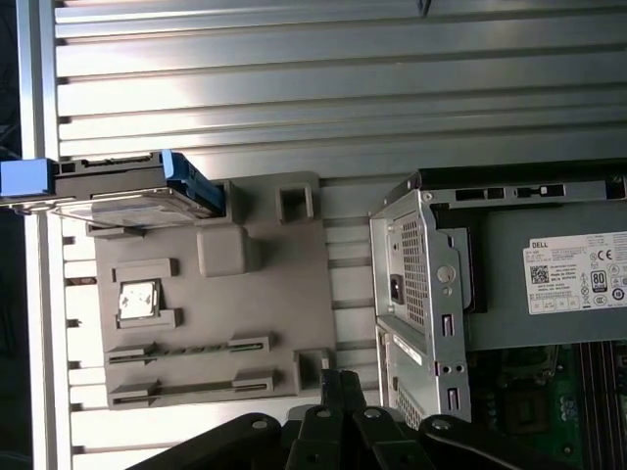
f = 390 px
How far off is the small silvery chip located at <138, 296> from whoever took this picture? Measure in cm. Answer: Maybe 35.7 centimeters.
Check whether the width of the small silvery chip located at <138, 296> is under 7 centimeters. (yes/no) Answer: Yes.
